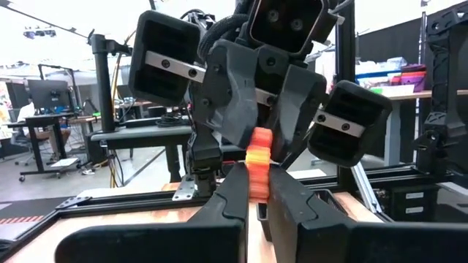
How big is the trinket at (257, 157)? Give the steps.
Physical span ≈ 3.2 cm
Edge pixels: (255, 202), (260, 127)
Span in the image = √((260 - 255)² + (202 - 127)²) = 75 px
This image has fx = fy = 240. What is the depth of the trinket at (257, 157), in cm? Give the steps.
Distance = focal length × physical span / span in the image = 240 × 3.2 / 75 = 10.2 cm
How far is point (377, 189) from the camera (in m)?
0.605
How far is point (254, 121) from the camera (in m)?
0.105
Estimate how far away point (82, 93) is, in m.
4.729
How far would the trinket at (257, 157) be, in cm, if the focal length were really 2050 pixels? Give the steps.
Distance = focal length × physical span / span in the image = 2050 × 3.2 / 75 = 87.5 cm
